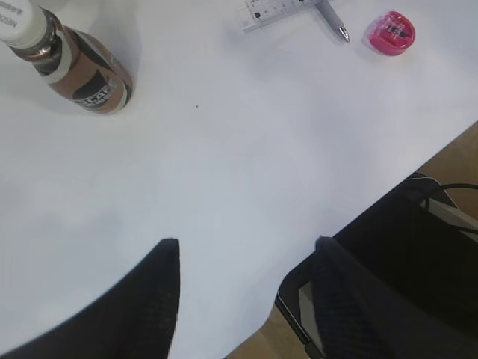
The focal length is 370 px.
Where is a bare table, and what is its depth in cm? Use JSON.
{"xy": [246, 173], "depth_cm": 38.4}
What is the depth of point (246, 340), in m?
0.376
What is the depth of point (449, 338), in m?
0.067
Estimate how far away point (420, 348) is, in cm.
6.3
